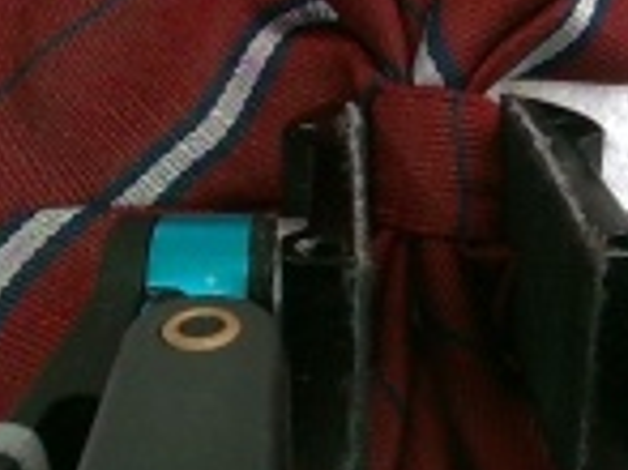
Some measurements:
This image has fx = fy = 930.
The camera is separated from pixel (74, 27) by 0.092 m.
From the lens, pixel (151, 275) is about 0.079 m away.
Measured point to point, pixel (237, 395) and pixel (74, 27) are 0.047 m apart.
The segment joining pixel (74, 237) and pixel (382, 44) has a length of 0.038 m.
